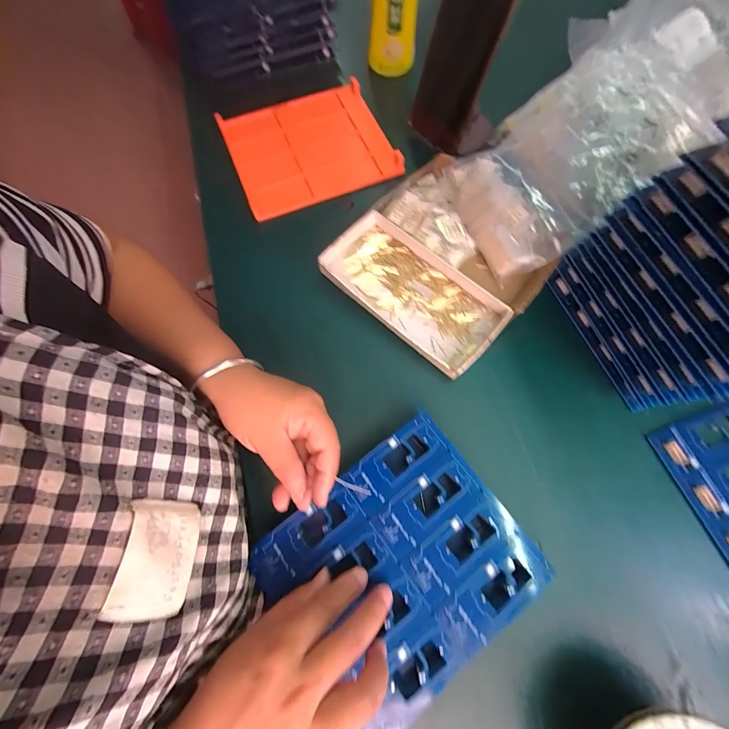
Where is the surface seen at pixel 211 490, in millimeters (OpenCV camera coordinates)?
(-105, 87, 214)

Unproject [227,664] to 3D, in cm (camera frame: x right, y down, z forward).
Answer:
(-8.9, 19.3, 20.1)

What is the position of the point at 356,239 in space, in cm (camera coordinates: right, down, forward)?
(-0.9, -14.7, 36.6)

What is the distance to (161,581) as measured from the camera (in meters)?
0.177

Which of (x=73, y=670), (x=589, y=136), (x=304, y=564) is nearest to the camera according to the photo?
(x=73, y=670)

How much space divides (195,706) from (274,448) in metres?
0.159

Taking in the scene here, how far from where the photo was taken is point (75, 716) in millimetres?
135

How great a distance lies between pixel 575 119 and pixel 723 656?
0.506 metres

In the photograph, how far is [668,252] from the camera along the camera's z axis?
0.231 m

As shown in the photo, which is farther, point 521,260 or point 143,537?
point 521,260

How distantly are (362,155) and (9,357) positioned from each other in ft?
1.373

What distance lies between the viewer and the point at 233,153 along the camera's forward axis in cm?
40.4

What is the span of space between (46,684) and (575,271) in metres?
0.467

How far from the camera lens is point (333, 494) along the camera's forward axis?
0.878 feet

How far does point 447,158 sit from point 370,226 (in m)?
0.125

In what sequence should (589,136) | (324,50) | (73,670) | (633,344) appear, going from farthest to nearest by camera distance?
(324,50), (589,136), (633,344), (73,670)

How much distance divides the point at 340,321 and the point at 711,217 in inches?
11.94

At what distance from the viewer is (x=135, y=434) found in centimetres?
18.6

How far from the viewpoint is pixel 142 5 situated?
1.309 feet

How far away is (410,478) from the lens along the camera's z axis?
0.272 metres

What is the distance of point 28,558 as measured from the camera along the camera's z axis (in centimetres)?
15.4

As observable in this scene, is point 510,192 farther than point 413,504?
Yes

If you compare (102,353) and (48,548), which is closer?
(48,548)
